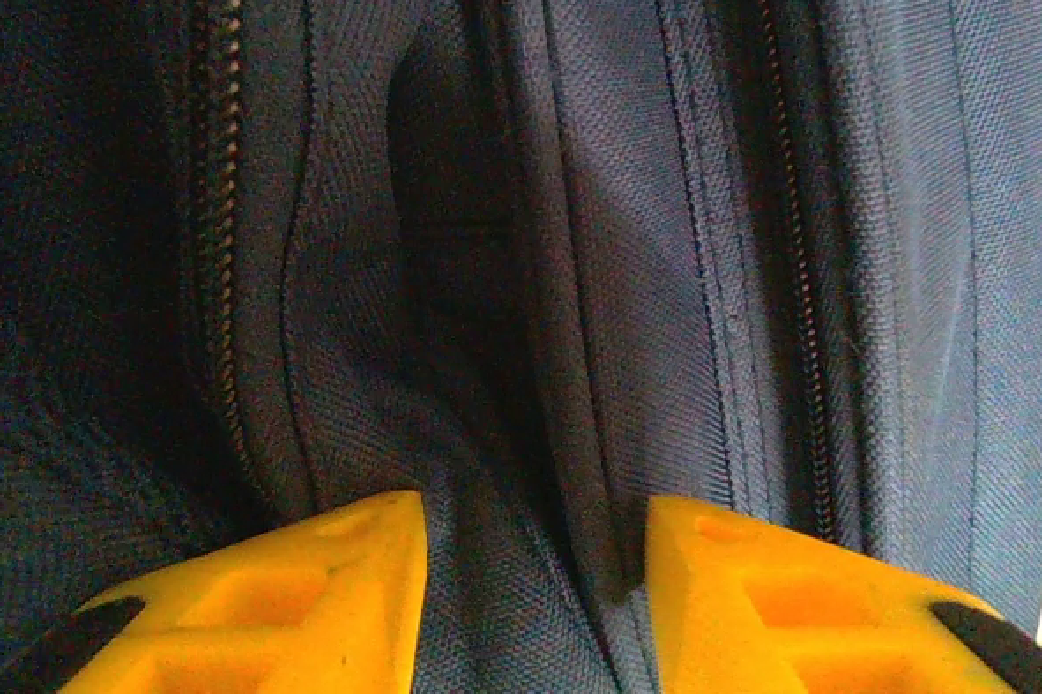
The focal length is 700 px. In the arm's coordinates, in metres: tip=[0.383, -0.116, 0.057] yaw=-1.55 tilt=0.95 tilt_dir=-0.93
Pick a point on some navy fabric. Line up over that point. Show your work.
Navy fabric: at (526, 376)
Where the gripper would land: (532, 529)
Gap right in the picture ≈ -0.001 m
Gap up in the picture ≈ 0.020 m
Picture right, in the arm's axes = (cos(yaw), sin(yaw)) = (cos(-1.55), sin(-1.55)) = (0.021, -1.000)
Picture up, in the arm's axes = (-sin(yaw), cos(yaw)) = (1.000, 0.021)
Move = gap right × picture right + gap up × picture up = -0.001 × (0.021, -1.000) + 0.020 × (1.000, 0.021) = (0.020, 0.001) m
Target = tip + move = (0.383, -0.116) + (0.020, 0.001) = (0.403, -0.115) m
Length of the move = √(0.020² + 0.001²) = 0.02002 m
Lined up already (within 0.02 m)? 0.02002 ≥ 0.02, so no
